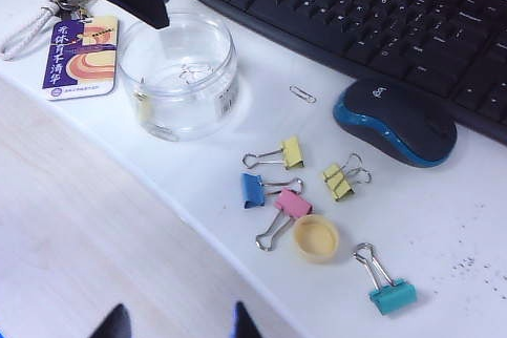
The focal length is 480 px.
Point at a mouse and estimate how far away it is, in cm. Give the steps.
Location: (384, 113)
Opposite edges: (344, 91), (450, 149)
Size in pixels = √((450 − 344)² + (149 − 91)²) = 121 px
Real size ≈ 9.2 cm
Distance = focal length × real size ÷ size in pixels = 480 × 9.2 ÷ 121 = 36.5 cm
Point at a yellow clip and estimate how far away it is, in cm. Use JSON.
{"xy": [335, 176], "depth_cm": 37.1}
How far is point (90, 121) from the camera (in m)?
0.438
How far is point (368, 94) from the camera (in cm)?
38.4
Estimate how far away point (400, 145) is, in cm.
36.8
